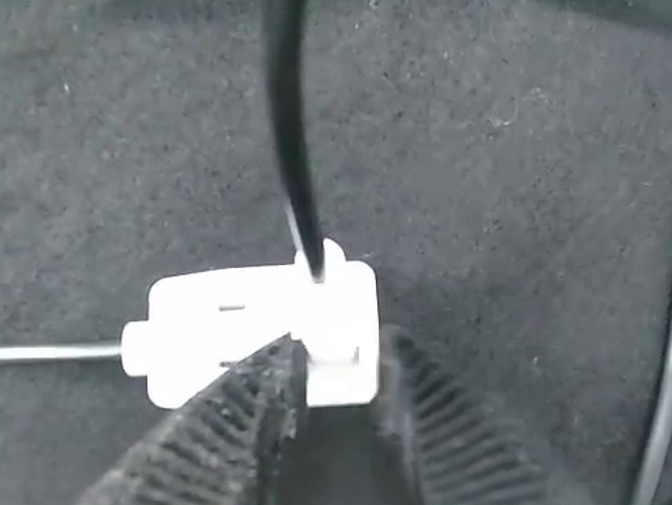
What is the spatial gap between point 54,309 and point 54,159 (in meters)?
0.036

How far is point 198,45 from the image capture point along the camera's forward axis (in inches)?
6.12

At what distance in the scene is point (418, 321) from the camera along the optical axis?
0.153 m

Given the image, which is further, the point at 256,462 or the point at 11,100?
the point at 11,100

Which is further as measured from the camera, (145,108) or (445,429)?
(145,108)

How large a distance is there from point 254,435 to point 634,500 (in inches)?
4.12

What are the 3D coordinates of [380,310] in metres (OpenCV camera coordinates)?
(0.011, 0.014, 0.153)

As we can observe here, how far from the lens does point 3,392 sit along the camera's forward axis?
0.155m

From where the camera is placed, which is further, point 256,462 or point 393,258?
point 393,258

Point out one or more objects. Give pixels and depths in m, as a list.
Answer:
- white plug block (260, 326): 0.136 m

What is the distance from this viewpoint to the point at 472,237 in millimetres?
153

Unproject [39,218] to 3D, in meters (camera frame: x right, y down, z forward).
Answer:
(-0.070, -0.008, 0.156)

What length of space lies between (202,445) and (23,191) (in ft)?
0.302

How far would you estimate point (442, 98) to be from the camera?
15.4cm

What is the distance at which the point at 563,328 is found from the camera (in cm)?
15.2

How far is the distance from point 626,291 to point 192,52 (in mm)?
119

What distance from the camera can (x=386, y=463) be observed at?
0.153 meters

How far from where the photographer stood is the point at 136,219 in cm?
15.5
